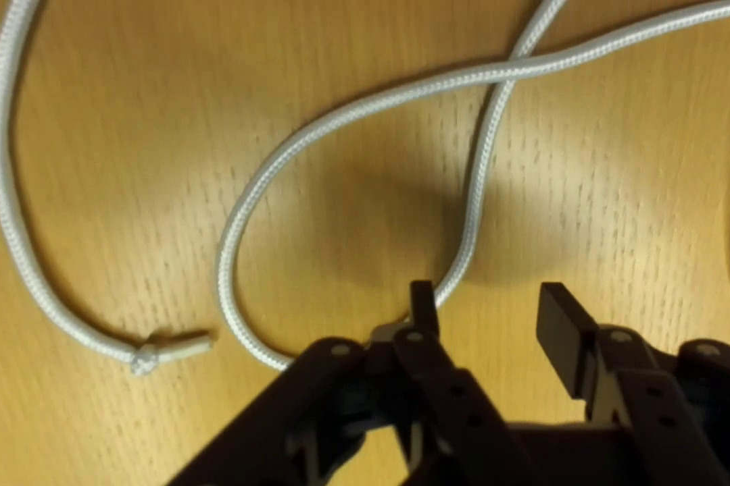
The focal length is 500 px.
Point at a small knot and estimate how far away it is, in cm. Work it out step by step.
Location: (145, 358)
Endpoints: (132, 373), (156, 349)
Apparent span = sqrt((156 - 132)^2 + (373 - 349)^2) = 34 px
Physical span ≈ 1.3 cm
Distance from the camera = focal length * physical span / apparent span = 500 * 1.3 / 34 = 19.1 cm
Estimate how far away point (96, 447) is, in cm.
21.0
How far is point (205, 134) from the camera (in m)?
0.170
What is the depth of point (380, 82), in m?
0.169
